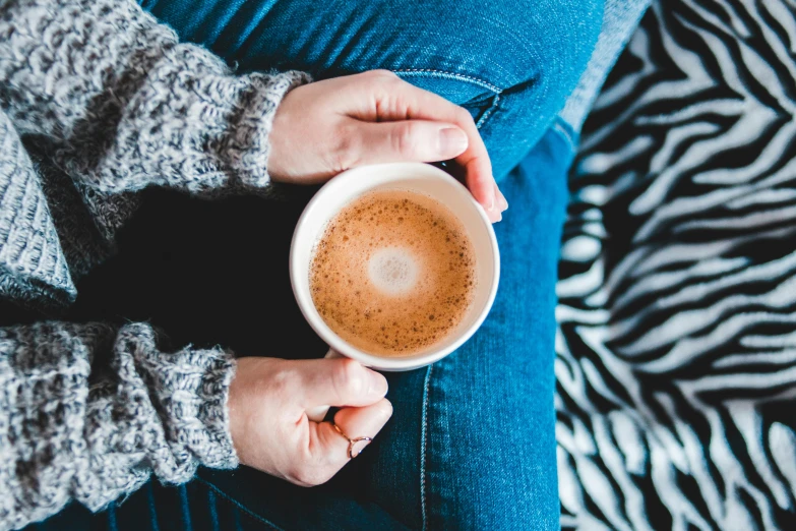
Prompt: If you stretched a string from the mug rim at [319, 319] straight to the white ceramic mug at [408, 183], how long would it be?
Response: Roughly 88 millimetres.

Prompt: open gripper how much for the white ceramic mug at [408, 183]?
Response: Roughly 98 millimetres.

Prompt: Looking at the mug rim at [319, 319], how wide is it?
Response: Roughly 93 millimetres.

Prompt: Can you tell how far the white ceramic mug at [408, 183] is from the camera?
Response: Roughly 430 millimetres.

